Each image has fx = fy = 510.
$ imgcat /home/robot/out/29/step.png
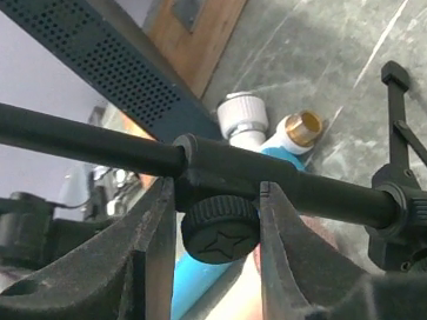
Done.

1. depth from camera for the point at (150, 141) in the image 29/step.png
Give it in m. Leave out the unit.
0.159
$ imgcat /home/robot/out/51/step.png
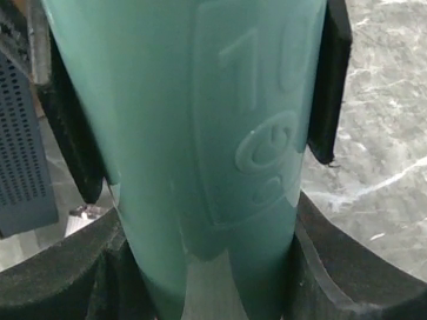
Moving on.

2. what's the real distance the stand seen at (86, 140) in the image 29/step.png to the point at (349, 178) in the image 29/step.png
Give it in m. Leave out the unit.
0.201
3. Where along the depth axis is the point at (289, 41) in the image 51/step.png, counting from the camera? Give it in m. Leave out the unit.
0.059
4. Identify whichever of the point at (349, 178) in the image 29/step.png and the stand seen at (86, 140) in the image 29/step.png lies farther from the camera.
point at (349, 178) in the image 29/step.png
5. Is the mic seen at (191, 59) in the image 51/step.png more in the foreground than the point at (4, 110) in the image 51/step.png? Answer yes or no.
Yes.
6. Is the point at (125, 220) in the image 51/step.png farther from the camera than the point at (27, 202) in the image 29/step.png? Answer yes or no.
No.
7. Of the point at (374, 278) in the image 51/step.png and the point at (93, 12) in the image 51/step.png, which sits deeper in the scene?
point at (374, 278) in the image 51/step.png
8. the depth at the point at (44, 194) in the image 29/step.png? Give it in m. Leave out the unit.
0.963
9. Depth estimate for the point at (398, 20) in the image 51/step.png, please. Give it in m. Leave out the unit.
0.416
